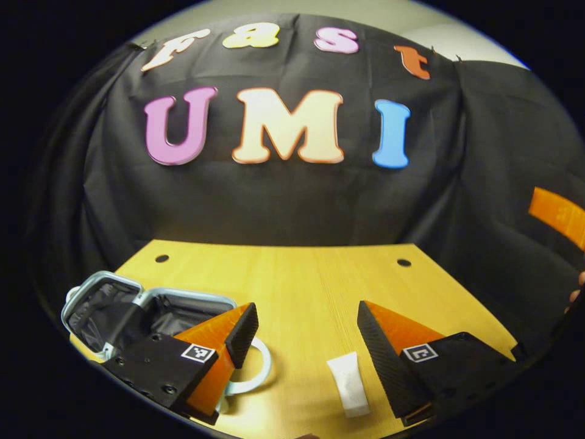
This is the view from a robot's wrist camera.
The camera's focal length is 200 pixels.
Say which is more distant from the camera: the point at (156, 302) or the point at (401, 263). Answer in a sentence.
Seen from the camera, of the point at (156, 302) and the point at (401, 263) the further one is the point at (401, 263).
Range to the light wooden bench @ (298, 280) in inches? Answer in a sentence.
In this image, the depth of the light wooden bench @ (298, 280) is roughly 19.7 inches.
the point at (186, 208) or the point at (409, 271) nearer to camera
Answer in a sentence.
Of the point at (186, 208) and the point at (409, 271), the one in front from the camera's view is the point at (409, 271).
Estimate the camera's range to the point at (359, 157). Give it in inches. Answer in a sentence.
The camera sees the point at (359, 157) at a depth of 24.0 inches.
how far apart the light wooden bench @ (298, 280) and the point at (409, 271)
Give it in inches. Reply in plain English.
Straight-line distance, the light wooden bench @ (298, 280) to the point at (409, 271): 13.8 inches.
